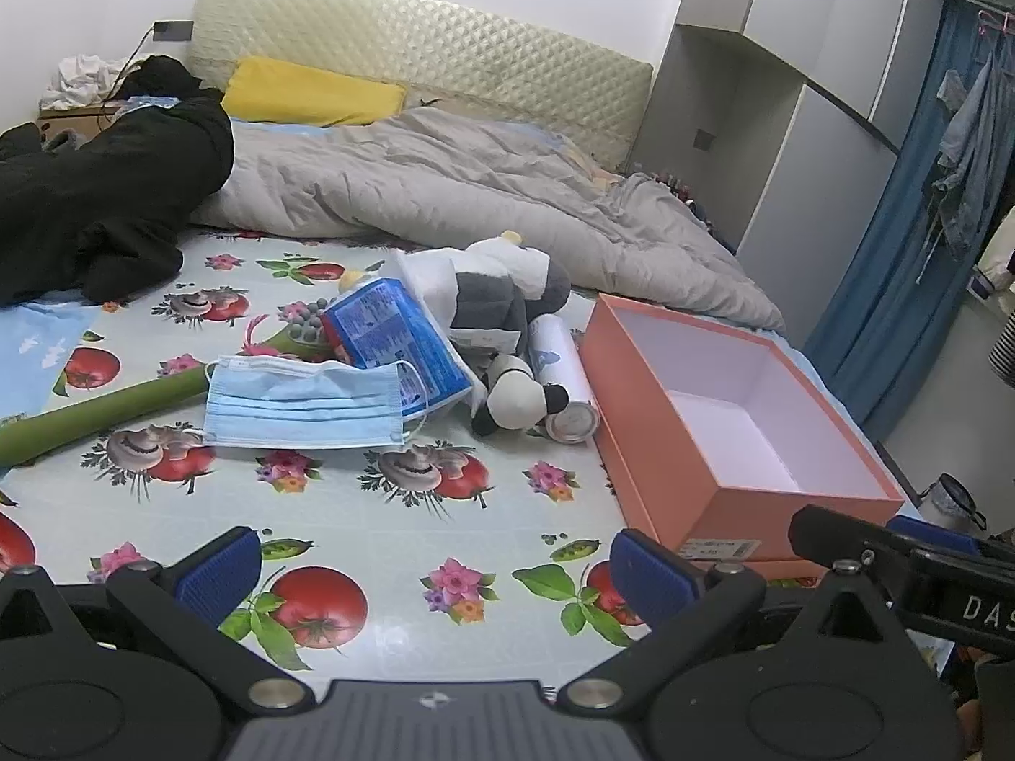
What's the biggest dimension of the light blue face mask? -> Around 18.2cm long.
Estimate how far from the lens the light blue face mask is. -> I'd estimate 48.2cm.
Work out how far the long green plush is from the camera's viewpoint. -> Close to 37.4cm.
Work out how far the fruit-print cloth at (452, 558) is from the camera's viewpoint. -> 43.1cm, roughly.
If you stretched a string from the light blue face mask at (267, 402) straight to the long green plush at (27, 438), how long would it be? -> 23.3cm
